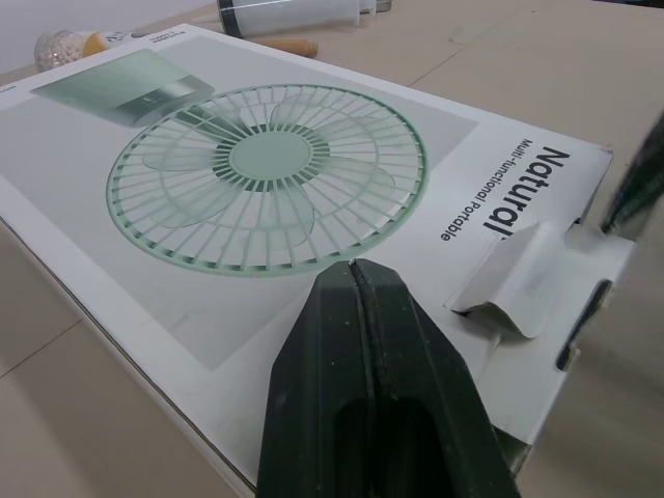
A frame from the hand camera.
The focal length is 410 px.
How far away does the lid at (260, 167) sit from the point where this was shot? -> About 15.0 cm from the camera.
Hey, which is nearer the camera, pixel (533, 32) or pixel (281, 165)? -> It looks like pixel (281, 165) is nearer.
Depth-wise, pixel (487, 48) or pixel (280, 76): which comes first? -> That's pixel (280, 76).
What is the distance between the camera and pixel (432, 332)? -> Maybe 7.2 cm.
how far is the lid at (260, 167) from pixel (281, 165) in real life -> Straight line: 0.8 cm.
